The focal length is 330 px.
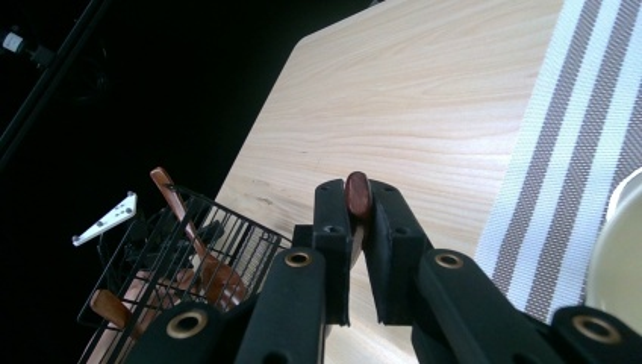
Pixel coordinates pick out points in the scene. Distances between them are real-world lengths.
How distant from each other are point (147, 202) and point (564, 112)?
113.7 cm

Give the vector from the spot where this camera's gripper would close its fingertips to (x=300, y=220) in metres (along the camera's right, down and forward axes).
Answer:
(-0.032, 0.036, 0.277)

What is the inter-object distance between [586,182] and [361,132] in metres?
0.225

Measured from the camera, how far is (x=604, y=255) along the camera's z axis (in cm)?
12.2

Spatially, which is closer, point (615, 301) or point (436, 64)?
point (615, 301)

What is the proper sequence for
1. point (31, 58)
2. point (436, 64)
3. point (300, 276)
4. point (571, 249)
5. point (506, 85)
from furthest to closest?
point (31, 58) > point (436, 64) > point (506, 85) > point (571, 249) > point (300, 276)

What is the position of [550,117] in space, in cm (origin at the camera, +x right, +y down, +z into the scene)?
(16.3, -4.6, 23.0)

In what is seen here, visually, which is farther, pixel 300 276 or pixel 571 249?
pixel 571 249

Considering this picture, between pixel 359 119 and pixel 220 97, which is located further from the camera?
pixel 220 97

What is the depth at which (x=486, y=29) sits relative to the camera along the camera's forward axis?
311mm

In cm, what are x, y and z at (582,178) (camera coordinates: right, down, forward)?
(16.0, -0.3, 19.9)

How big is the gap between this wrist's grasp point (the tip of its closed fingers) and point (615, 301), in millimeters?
109

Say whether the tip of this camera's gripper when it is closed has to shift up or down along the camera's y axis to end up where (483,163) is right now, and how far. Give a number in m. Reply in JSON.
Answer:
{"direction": "up", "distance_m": 0.024}

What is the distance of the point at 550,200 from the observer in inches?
8.11

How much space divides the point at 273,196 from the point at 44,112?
0.820 metres

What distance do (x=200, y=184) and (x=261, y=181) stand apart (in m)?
0.730

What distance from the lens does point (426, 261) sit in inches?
2.77

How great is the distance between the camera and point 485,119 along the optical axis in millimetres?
268

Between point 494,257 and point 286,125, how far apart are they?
39.1 cm

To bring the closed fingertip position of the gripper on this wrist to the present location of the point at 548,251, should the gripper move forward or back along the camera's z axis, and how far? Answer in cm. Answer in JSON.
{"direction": "forward", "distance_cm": 8.2}

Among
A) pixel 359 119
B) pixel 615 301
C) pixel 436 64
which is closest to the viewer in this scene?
pixel 615 301

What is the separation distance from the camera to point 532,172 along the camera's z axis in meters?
0.222

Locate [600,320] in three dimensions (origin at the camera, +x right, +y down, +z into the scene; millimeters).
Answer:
(47, 23, 55)

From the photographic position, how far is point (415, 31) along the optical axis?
39.4 centimetres

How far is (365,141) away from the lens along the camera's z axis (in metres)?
0.368

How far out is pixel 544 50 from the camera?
25.6 centimetres

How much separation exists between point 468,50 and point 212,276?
0.339 meters
